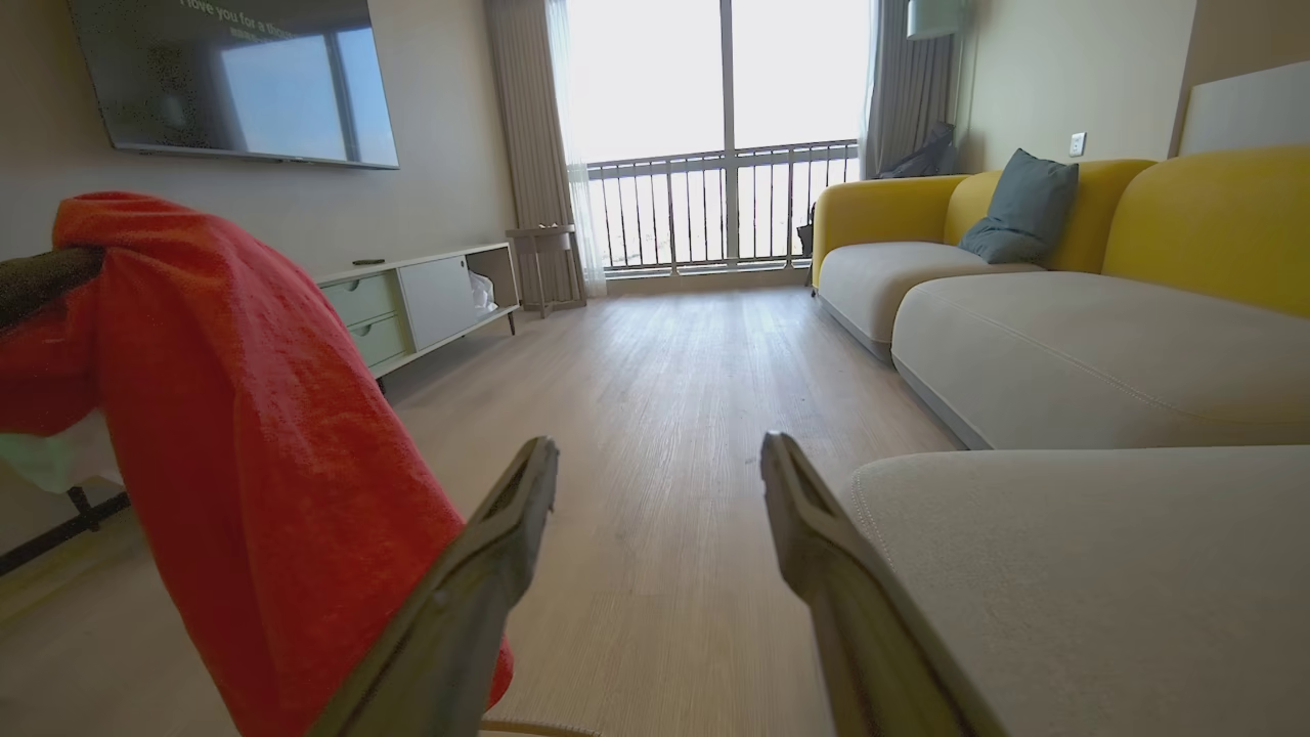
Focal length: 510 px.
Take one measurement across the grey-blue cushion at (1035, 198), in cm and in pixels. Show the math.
Actual size: about 34.5 cm
Edge pixels: (997, 263), (1057, 163)
Apparent size = sqrt((1057 - 997)^2 + (263 - 163)^2) = 117 px
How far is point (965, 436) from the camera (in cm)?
114.6
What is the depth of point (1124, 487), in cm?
40.5
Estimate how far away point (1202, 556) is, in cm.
31.8
